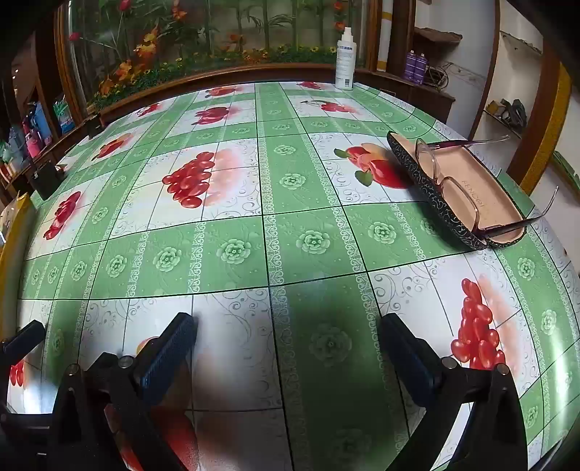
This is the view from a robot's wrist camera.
Would the spot at pixel 263,97 be farther from the viewpoint than the spot at pixel 109,272? Answer in JSON. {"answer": true}
Would the spot at pixel 324,267 be farther from the viewpoint than the spot at pixel 115,134? Answer in JSON. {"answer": false}
Would the spot at pixel 439,287 be farther from the viewpoint than the spot at pixel 437,163? Answer in JSON. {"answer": false}
distance camera the spot at pixel 209,251
[centimetres] Answer in JSON. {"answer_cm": 14.1}
Give an estimate of the distance between the spot at pixel 437,163 and the spot at pixel 109,272. [centimetres] Answer in JSON. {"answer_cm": 29.9}
